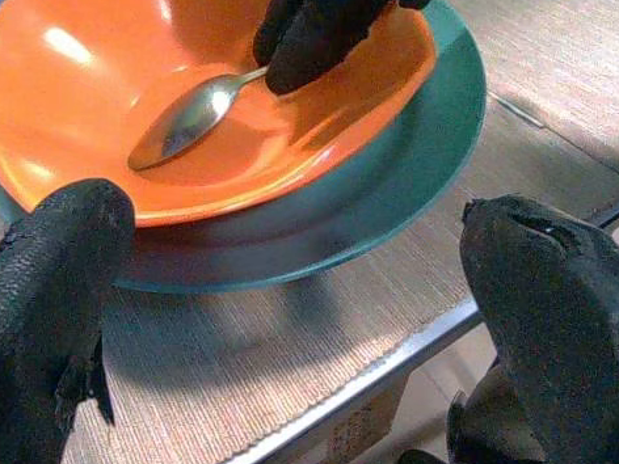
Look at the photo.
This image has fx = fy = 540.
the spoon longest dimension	7 cm
